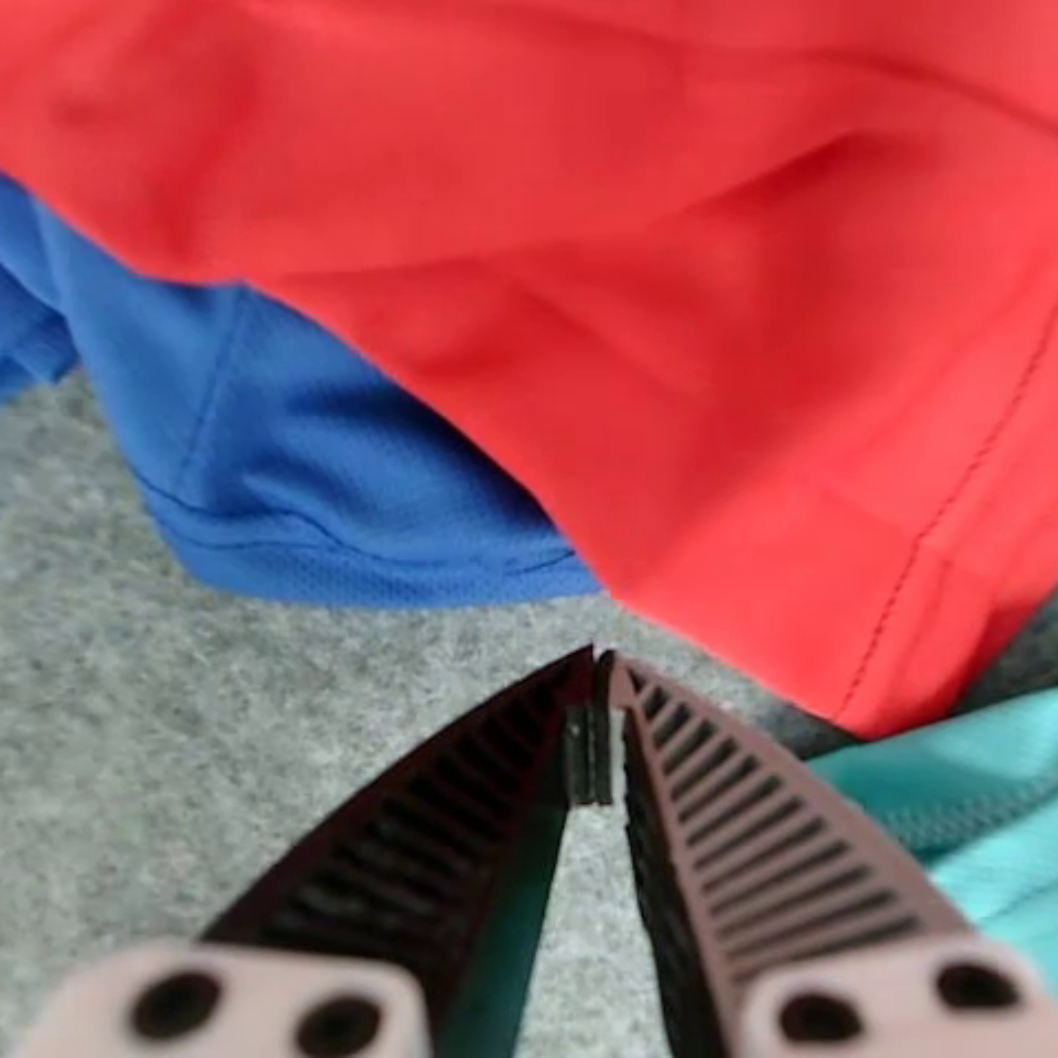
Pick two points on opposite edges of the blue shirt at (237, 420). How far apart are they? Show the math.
True size ≈ 3.7 cm
Edges: (170, 544), (295, 316)
Apparent size = √((295 − 170)² + (544 − 316)²) = 260 px
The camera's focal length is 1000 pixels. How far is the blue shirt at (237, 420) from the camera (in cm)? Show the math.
Distance = focal length × true size ÷ apparent size = 1000 × 3.7 ÷ 260 = 14.2 cm
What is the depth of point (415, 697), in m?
0.162
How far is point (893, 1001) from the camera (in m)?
0.075
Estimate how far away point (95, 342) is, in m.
0.126
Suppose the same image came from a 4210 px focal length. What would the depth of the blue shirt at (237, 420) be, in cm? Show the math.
Distance = focal length × true size ÷ apparent size = 4210 × 3.7 ÷ 260 = 59.9 cm
